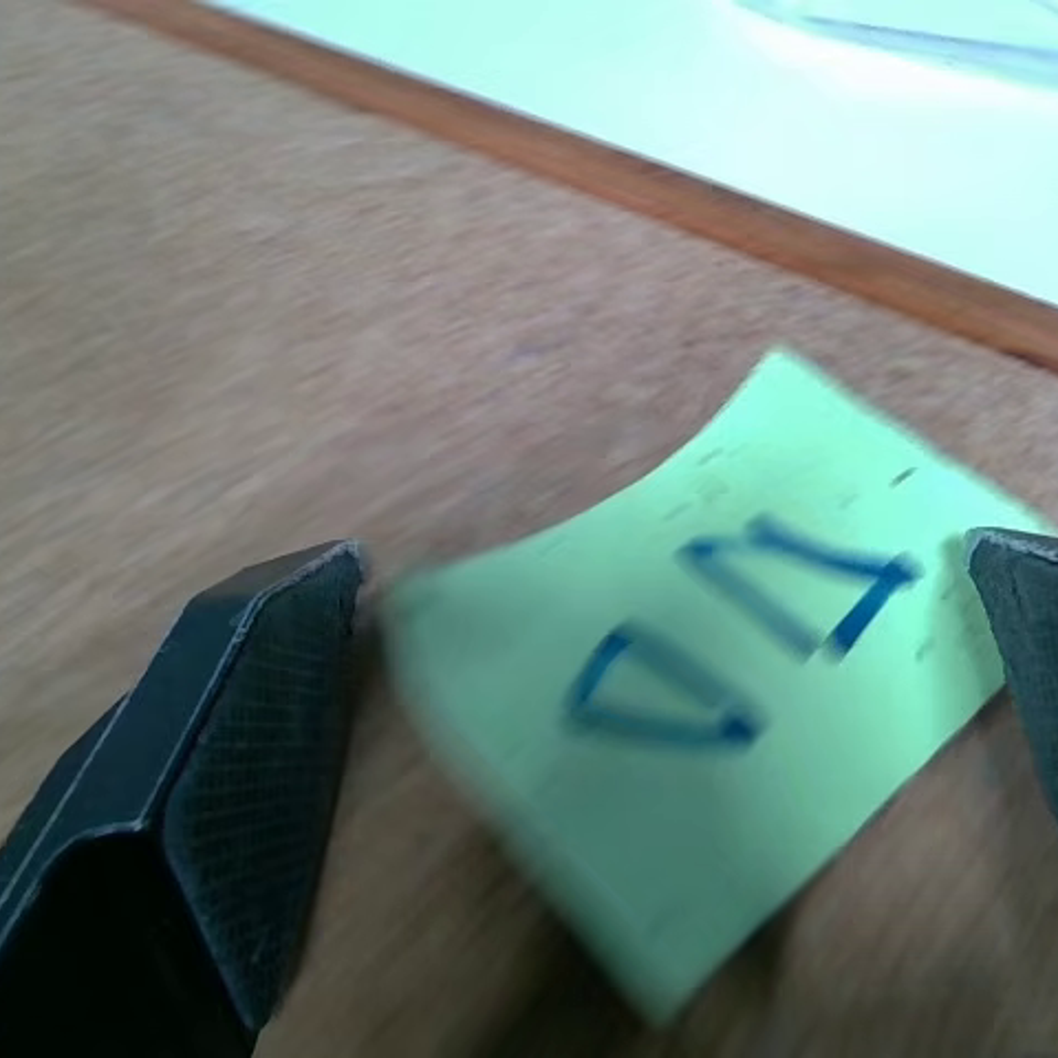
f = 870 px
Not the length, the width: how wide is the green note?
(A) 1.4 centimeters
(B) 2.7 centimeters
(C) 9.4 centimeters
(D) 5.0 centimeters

D

